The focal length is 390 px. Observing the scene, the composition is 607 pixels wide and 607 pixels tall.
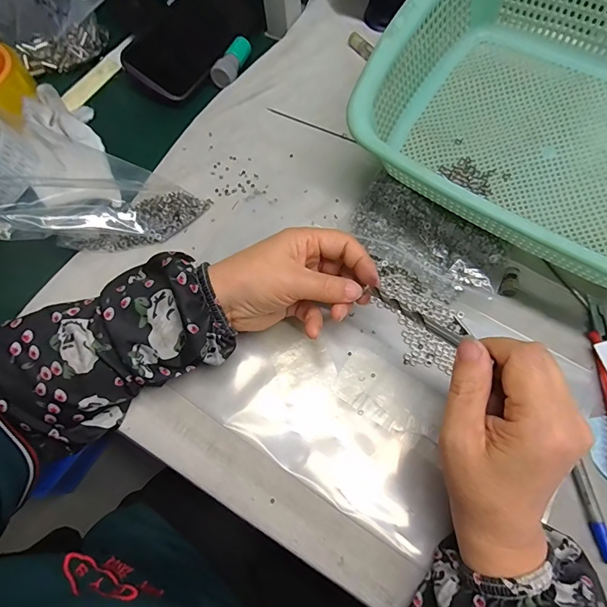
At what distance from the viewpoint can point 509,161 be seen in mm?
352

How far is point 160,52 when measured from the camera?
1.495ft

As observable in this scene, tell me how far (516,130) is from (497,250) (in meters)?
0.114

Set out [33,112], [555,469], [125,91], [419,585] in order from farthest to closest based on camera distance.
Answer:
[125,91], [33,112], [419,585], [555,469]

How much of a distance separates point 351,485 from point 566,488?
14.6cm

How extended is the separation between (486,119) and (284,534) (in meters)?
0.386

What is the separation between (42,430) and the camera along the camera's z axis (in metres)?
0.263

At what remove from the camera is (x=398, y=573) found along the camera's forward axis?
0.811 feet

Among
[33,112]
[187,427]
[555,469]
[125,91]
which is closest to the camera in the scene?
[555,469]

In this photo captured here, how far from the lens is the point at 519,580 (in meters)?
0.190

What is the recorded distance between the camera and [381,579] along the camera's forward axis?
247 millimetres

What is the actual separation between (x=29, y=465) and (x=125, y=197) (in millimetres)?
247

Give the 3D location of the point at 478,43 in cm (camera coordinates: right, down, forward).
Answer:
(16.4, -24.1, 37.9)

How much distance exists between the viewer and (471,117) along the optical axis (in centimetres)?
36.9

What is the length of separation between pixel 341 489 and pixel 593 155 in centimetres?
34.3

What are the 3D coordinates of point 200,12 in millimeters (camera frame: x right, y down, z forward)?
(-117, -328, 464)

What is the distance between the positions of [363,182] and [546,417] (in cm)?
26.4

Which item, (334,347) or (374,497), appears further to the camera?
(334,347)

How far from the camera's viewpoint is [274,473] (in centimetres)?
27.6

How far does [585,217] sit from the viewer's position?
0.327 m

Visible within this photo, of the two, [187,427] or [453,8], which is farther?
[453,8]

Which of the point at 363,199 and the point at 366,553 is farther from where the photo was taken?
the point at 363,199

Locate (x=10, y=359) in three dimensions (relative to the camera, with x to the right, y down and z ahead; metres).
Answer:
(-0.189, 0.037, 0.253)
